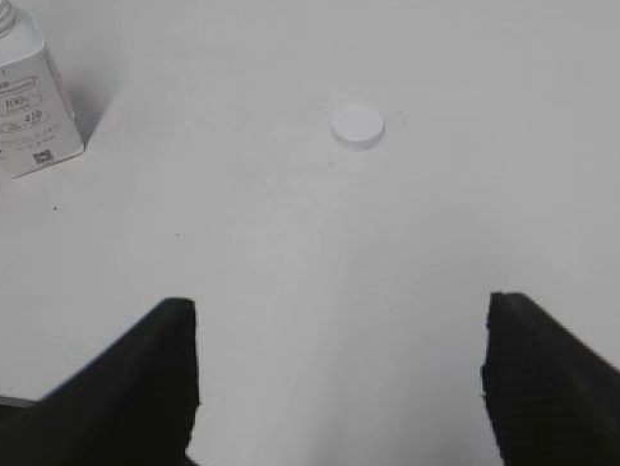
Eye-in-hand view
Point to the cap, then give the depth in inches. (357,127), 18.1 in
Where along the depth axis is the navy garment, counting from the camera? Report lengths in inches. This image doesn't seem to have a navy garment in it.
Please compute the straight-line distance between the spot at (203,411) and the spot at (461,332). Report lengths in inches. My estimate is 6.1 in.
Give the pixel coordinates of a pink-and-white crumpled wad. I can't answer that: there isn't a pink-and-white crumpled wad in the photo.
